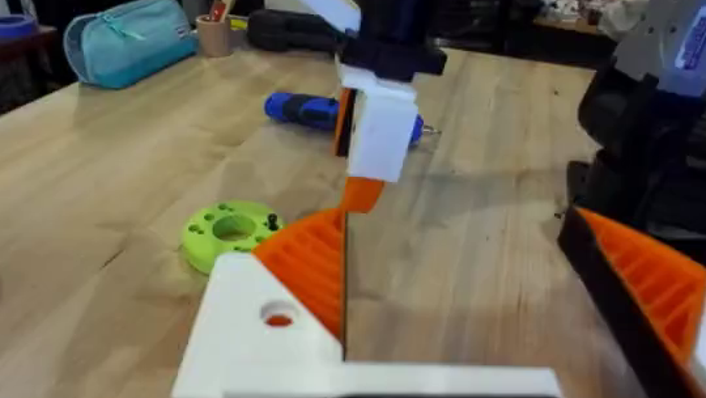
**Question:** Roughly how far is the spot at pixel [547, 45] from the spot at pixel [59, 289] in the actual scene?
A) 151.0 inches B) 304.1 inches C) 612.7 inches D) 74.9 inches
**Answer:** D) 74.9 inches

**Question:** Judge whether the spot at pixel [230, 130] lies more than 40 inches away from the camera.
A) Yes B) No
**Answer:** B) No

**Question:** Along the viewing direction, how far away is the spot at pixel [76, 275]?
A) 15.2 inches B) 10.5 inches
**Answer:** A) 15.2 inches

